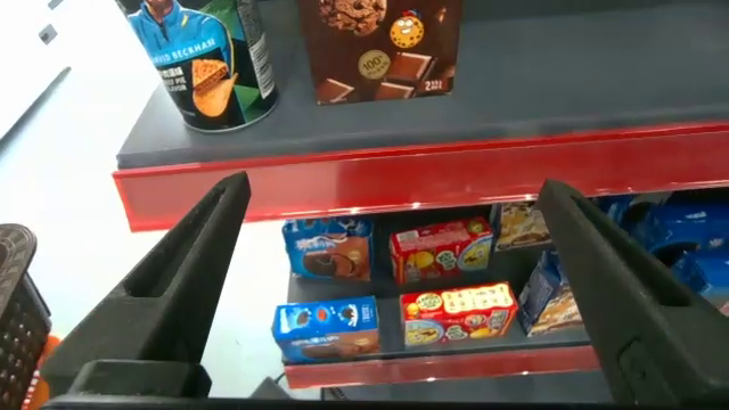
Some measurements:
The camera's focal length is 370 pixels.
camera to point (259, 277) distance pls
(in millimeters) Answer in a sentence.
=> The camera is separated from point (259, 277) by 1197 millimeters.
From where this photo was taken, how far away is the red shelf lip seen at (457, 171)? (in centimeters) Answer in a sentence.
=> In this image, the depth of the red shelf lip seen at (457, 171) is roughly 21.6 centimeters.
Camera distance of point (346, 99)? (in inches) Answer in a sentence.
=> Looking through the camera, point (346, 99) is about 9.1 inches away.
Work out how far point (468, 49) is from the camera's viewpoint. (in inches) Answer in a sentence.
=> The z-distance from the camera to point (468, 49) is 10.4 inches.
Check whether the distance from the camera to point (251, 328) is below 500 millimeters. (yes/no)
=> No.
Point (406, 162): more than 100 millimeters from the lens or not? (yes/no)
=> Yes.
